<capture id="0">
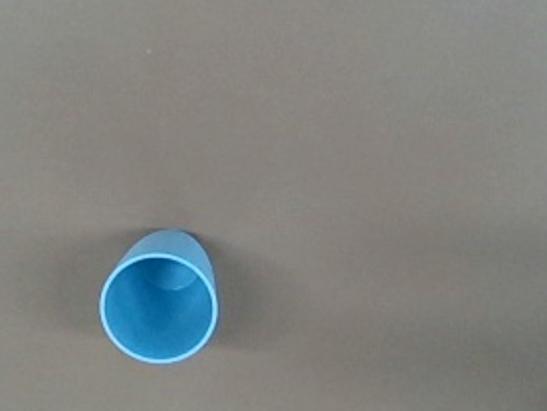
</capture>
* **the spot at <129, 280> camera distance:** 22.6 inches
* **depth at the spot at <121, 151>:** 23.1 inches
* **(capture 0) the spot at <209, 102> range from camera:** 22.9 inches
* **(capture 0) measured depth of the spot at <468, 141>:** 23.6 inches
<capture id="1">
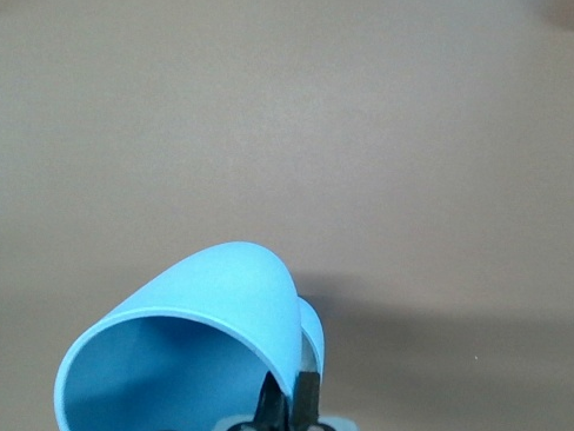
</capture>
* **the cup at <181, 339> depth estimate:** 8.5 inches
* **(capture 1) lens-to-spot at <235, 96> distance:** 14.7 inches
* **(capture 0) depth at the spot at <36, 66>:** 22.3 inches
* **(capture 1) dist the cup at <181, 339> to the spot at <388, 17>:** 11.2 inches
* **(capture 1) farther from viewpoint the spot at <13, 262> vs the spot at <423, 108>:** The spot at <13, 262>
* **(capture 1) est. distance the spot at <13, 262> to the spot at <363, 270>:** 11.7 inches
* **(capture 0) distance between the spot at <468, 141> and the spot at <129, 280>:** 11.0 inches
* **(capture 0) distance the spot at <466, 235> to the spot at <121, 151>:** 10.9 inches
